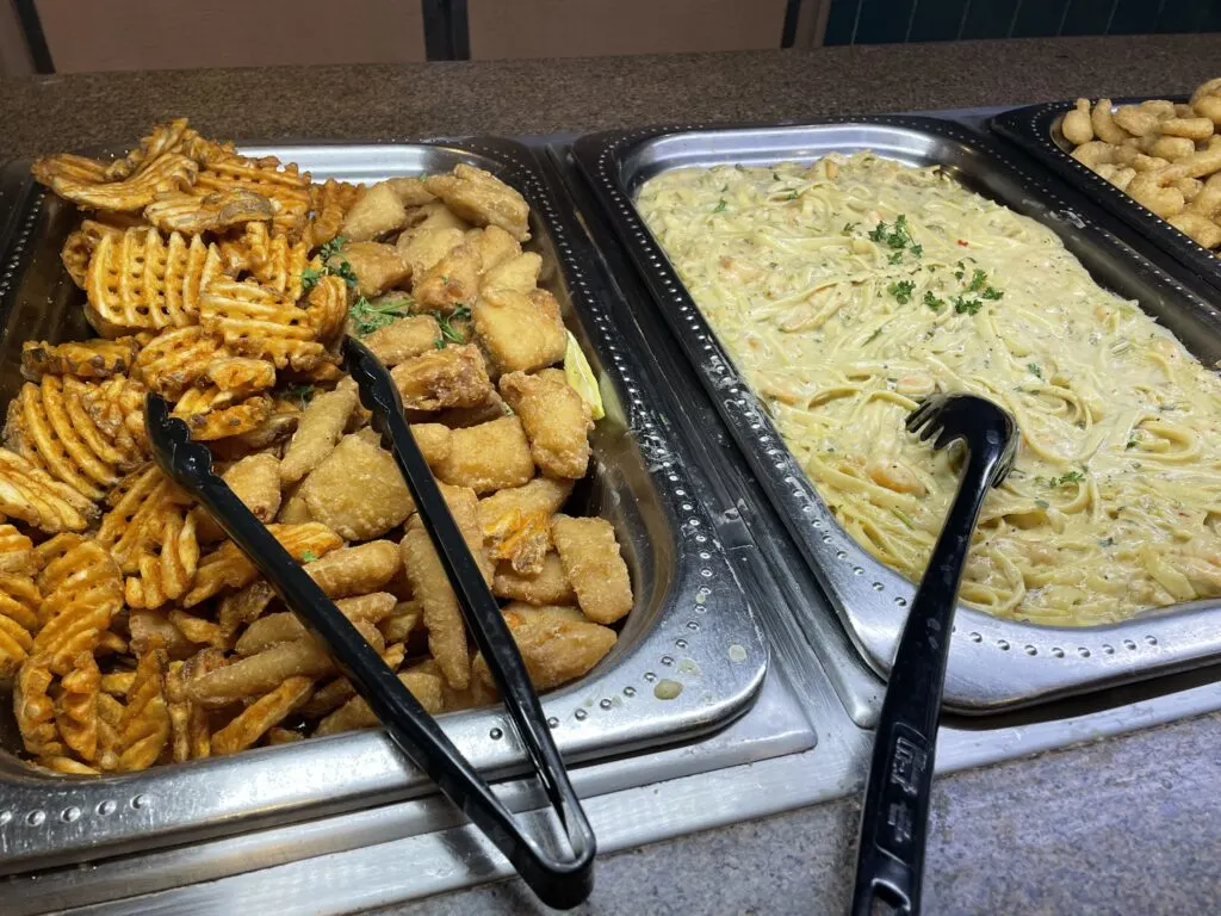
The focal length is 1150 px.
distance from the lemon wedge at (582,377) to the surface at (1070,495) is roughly 21.8 cm
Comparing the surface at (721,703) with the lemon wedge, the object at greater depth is the lemon wedge.
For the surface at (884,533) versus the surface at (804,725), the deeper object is the surface at (884,533).
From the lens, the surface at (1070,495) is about 50.0 cm away.
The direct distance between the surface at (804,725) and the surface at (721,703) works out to 3.0 cm.
